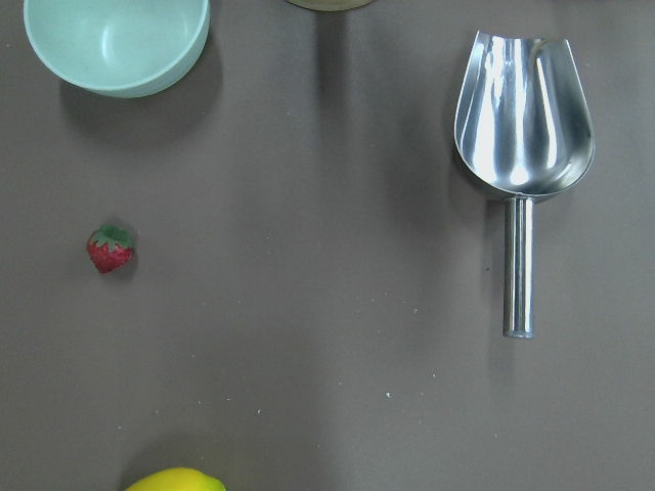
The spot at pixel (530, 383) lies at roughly 348 mm from the camera.
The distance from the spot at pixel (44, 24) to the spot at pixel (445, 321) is 371 mm.
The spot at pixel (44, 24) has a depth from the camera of 348 mm.
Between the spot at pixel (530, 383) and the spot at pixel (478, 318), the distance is 59 mm.
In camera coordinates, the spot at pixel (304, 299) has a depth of 362 mm.
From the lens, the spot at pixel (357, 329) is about 358 mm away.
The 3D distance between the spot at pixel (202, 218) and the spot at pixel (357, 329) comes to 149 mm.
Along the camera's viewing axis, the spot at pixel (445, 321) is 356 mm out.
